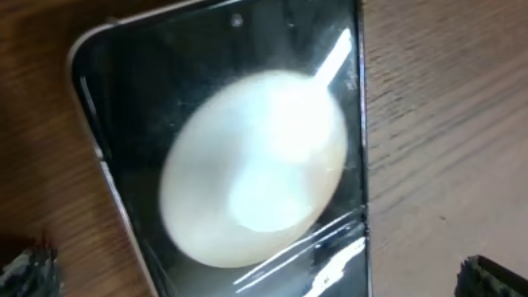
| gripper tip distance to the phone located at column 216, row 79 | 2 in |
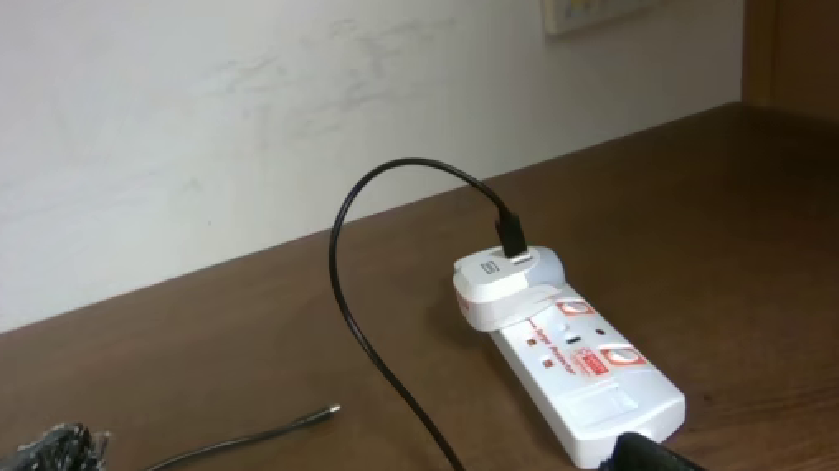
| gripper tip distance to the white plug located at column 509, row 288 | 11 in |
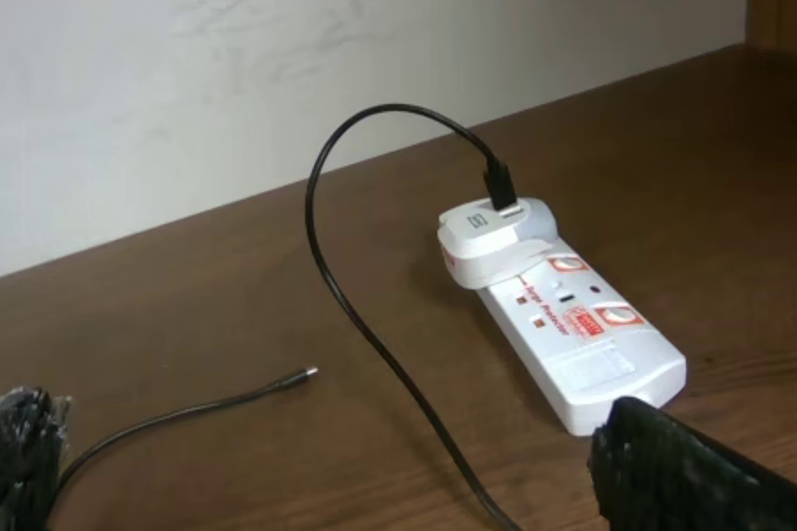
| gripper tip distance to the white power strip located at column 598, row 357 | 9 in |
